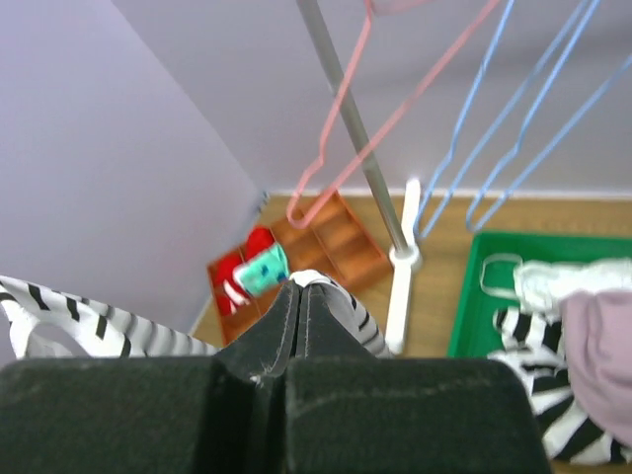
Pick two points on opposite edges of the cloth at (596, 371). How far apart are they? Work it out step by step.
Actual span: about 13.4 cm
Endpoints: (596, 294), (596, 423)
Span in the image = 423 - 294 = 129 px
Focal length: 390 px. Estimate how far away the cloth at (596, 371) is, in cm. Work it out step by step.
Distance from the camera = focal length * actual span / span in the image = 390 * 13.4 / 129 = 40.5 cm
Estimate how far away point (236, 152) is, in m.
0.97
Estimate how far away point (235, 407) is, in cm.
4.6
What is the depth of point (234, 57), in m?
0.73
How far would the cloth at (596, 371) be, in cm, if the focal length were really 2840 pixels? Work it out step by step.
Distance from the camera = focal length * actual span / span in the image = 2840 * 13.4 / 129 = 295.0 cm
